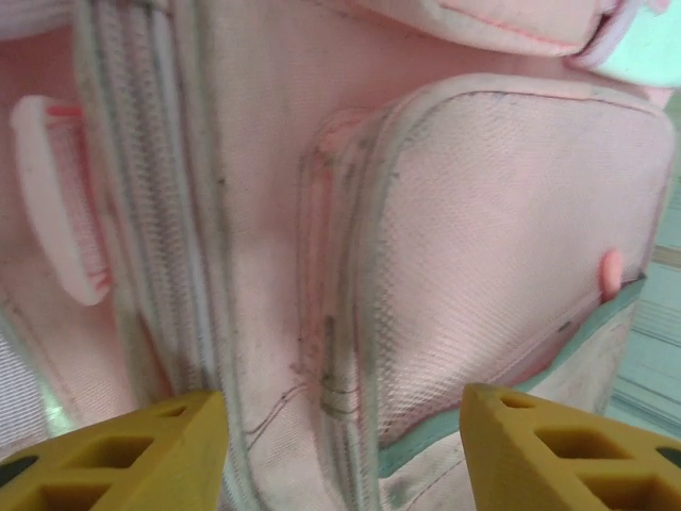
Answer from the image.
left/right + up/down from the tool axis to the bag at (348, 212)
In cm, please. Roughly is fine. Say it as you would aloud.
Right by zero centimetres, then up by four centimetres
